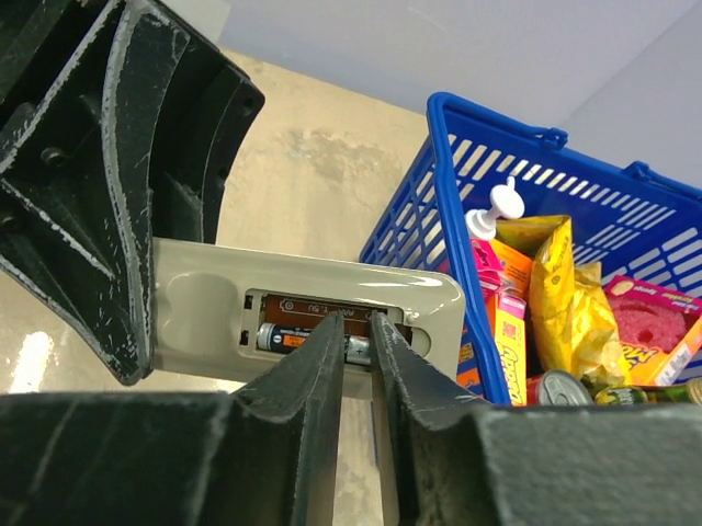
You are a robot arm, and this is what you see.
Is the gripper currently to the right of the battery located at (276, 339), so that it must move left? yes
